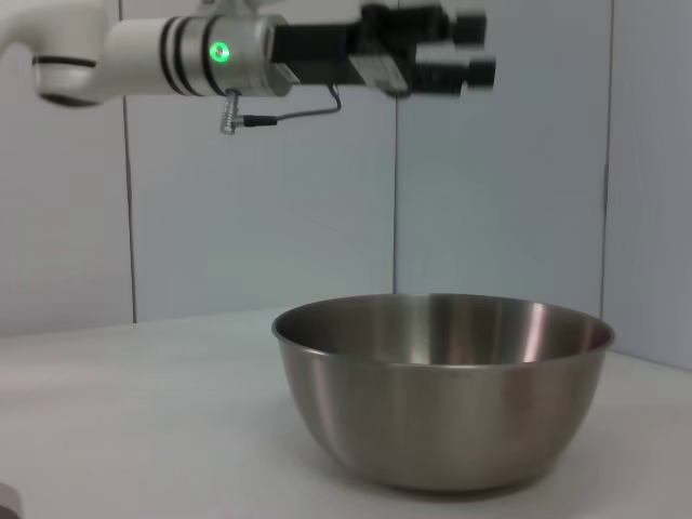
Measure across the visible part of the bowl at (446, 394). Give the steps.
Physical size ≈ 18.0 cm
Opposite edges: (289, 386), (592, 399)
Apparent size = √((592 − 289)² + (399 − 386)²) = 303 px
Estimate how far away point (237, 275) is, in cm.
90.0
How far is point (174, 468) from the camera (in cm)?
43.3
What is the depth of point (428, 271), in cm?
97.0
